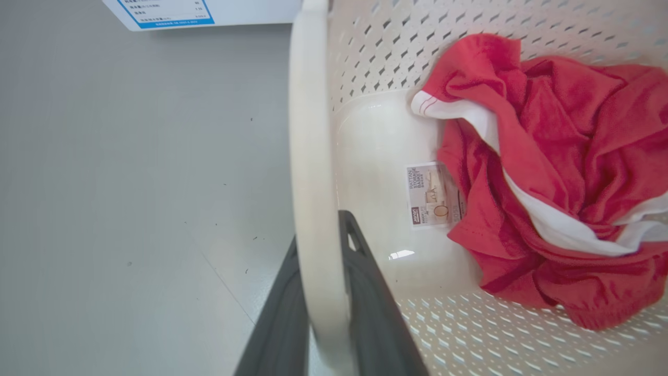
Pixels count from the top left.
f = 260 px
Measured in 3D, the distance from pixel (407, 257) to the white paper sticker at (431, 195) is 6.0 cm.
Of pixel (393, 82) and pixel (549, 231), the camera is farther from pixel (393, 82).
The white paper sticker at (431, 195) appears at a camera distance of 23.1 cm.
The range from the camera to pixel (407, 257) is 22.5 cm.
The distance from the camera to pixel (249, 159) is 22.5 cm.
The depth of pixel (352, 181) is 22.7 cm.
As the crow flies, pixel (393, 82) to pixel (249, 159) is 14.1 cm.
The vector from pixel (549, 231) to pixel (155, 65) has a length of 33.5 cm.
